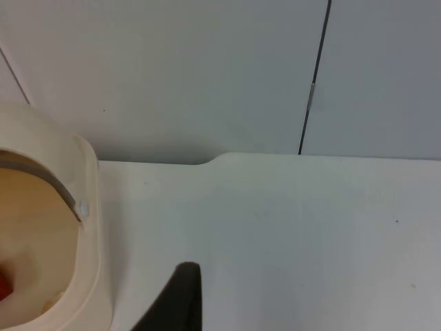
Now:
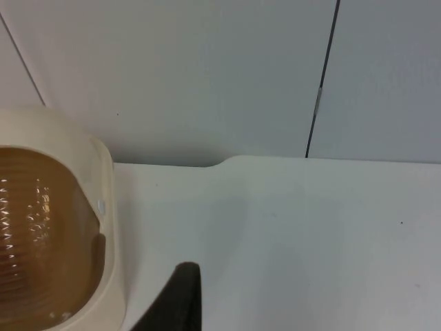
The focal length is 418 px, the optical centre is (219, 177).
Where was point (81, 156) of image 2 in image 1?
[62, 154]
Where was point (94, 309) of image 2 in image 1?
[75, 315]
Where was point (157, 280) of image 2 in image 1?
[146, 282]
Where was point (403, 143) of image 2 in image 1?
[398, 138]
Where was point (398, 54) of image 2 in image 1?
[393, 47]
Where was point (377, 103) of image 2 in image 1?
[372, 97]
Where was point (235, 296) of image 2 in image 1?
[226, 297]
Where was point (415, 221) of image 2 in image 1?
[410, 219]
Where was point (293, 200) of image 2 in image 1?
[286, 198]
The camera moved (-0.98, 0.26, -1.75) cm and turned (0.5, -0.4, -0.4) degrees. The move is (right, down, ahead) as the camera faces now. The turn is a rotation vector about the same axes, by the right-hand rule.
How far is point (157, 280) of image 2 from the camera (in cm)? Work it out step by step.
In image 1: (146, 282)
Lens distortion: small
Without the rotation = (146, 282) rotated by (-0.5, 0.4, 0.4) degrees = (148, 285)
Parallax in x = 148 - 157 = -9 px, too small to triangulate
Depth ~ 56.2 cm
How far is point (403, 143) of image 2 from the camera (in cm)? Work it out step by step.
In image 1: (398, 138)
Lens distortion: small
Without the rotation = (398, 138) rotated by (-0.5, 0.4, 0.4) degrees = (402, 143)
Parallax in x = 402 - 403 = -1 px, too small to triangulate
Depth ~ 63.9 cm
